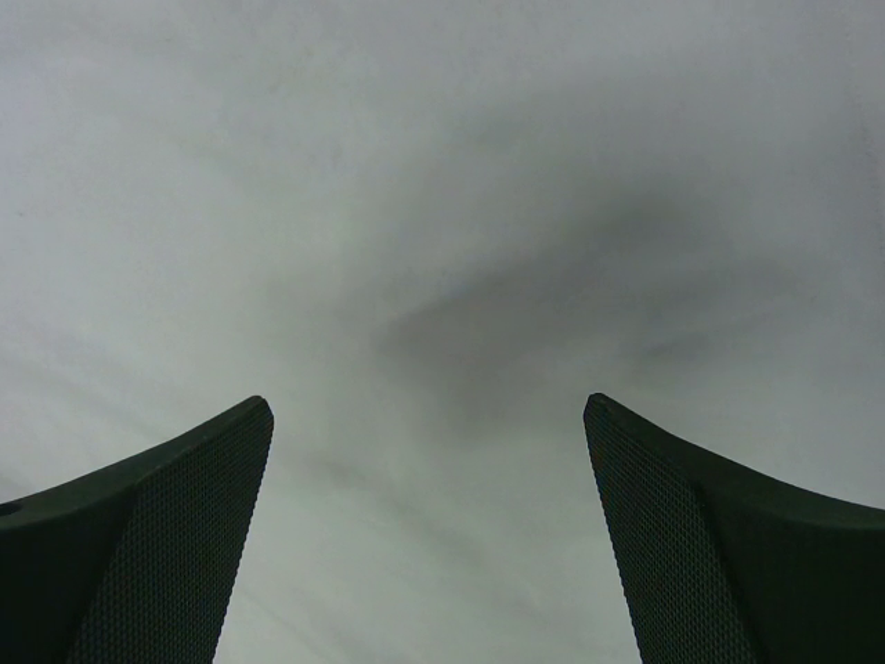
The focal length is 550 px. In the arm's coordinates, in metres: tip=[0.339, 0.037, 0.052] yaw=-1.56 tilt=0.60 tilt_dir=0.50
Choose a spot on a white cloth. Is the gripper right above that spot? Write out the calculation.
White cloth: at (419, 222)
Where the gripper would land: (463, 355)
Error right in the picture ≈ -0.014 m
Error up in the picture ≈ 0.044 m
Picture right, in the arm's axes = (cos(yaw), sin(yaw)) = (cos(-1.56), sin(-1.56)) = (0.011, -1.000)
Picture up, in the arm's axes = (-sin(yaw), cos(yaw)) = (1.000, 0.011)
Move = error right × picture right + error up × picture up = -0.014 × (0.011, -1.000) + 0.044 × (1.000, 0.011) = (0.044, 0.014) m
New position = tip + move = (0.339, 0.037) + (0.044, 0.014) = (0.383, 0.051) m
Distance to move = √(0.044² + 0.014²) = 0.046 m
Lined up (within 0.02 m)? 0.046 ≥ 0.02, so no
